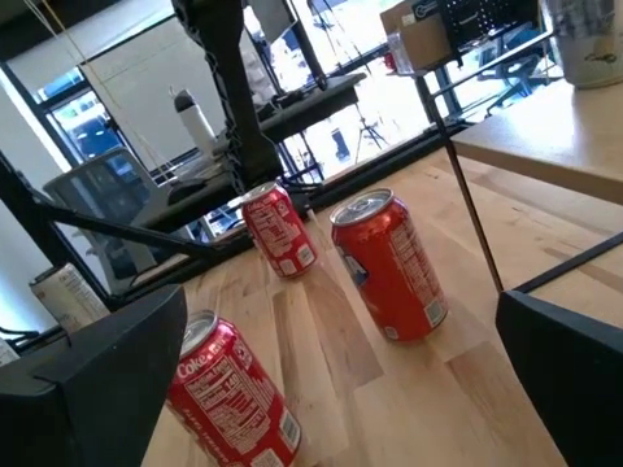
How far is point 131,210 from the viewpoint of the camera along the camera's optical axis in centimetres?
243.5

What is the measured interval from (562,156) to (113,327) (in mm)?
206

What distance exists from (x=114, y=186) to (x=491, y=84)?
2995 millimetres

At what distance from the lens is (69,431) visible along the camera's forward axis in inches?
2.41

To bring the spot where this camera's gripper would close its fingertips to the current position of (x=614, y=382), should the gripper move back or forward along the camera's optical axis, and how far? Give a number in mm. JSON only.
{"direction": "back", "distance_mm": 36}

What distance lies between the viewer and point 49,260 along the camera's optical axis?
2.251 feet

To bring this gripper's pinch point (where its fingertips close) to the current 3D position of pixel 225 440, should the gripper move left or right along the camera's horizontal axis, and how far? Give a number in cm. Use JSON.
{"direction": "left", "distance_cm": 6.8}

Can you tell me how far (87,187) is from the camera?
230.6 centimetres

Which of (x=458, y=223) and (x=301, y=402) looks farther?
(x=458, y=223)

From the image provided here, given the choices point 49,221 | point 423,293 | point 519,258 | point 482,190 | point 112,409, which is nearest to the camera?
point 112,409

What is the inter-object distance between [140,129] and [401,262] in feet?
11.227

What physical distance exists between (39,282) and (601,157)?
0.613m

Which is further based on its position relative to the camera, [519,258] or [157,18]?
[157,18]

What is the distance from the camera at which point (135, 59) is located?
3.182m

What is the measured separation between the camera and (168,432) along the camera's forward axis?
40.6 cm

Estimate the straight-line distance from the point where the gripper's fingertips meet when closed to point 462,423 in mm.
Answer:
214

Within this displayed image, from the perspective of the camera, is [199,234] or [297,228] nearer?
[297,228]

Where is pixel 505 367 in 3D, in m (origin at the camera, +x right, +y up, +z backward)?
(0.136, -0.094, -0.295)

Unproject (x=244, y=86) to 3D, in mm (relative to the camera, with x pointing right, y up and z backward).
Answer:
(-97, 214, -616)

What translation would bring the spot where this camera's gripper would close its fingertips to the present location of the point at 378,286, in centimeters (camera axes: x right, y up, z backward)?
(4.3, -2.3, -23.1)

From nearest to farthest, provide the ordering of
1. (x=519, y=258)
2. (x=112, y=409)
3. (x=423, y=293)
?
(x=112, y=409) < (x=423, y=293) < (x=519, y=258)

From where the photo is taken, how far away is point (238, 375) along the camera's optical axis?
276 millimetres

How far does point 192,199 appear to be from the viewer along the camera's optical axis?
3.684 feet

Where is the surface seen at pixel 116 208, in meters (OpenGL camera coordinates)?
(-1.102, 0.143, -2.388)

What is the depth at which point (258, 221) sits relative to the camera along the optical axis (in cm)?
54.1

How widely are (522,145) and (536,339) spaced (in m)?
0.171

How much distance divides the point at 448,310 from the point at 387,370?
0.079 metres
